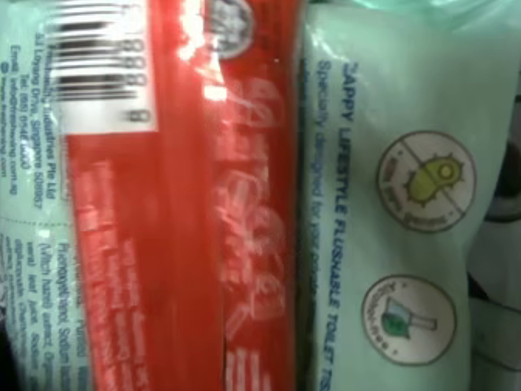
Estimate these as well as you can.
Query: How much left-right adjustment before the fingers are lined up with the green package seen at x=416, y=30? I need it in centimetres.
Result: 1.5 centimetres right
